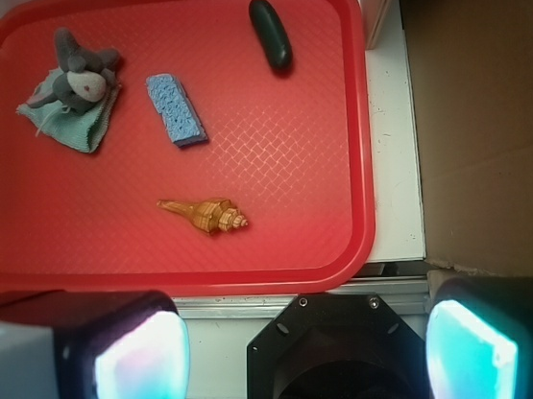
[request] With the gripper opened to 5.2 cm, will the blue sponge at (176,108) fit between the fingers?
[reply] Yes
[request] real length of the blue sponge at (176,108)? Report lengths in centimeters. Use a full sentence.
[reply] Along its longest axis, the blue sponge at (176,108) measures 7 cm.
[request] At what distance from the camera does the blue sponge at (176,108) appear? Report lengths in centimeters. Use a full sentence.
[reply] The z-distance from the camera to the blue sponge at (176,108) is 27 cm.
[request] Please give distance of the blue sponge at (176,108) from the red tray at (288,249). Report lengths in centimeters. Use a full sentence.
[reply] Taking depth into account, the blue sponge at (176,108) and the red tray at (288,249) are 16 cm apart.
